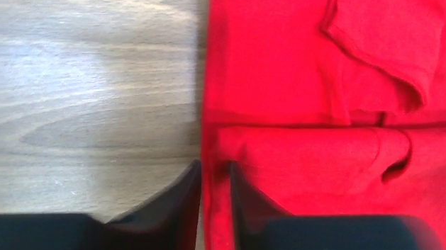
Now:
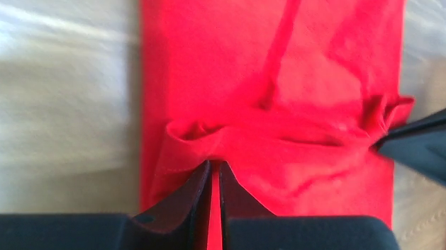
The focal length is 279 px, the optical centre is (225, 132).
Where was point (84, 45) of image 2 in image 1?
[93, 162]
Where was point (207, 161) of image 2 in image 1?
moved
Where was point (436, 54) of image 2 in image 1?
out of view
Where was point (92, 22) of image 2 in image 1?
[98, 145]
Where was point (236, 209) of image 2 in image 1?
on the gripper
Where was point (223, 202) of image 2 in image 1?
on the gripper
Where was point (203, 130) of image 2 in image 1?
moved
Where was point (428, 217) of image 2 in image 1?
out of view
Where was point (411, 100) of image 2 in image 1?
out of view
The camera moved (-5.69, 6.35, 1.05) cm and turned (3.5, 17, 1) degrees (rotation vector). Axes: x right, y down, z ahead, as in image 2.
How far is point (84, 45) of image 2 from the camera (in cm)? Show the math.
Match in image 1: (93, 162)
Lens distortion: small
With the camera's turn undone = (93, 162) rotated by (-3.5, -17, -1) degrees = (-30, 192)
Parallax in y = 192 - 45 = 147 px
Pixels from centre = 192 - 132 = 60 px
Depth = (focal length · move down - pixels from centre · move ahead) / parallax = (279 · 6.35 - 60 · 1.05) / 147 = (1771.65 - 63) / 147 = 1708.65 / 147 = 11.6 cm
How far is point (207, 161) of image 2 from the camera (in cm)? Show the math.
Match in image 1: it moved, so can't triangulate
Depth ≈ 14.2 cm
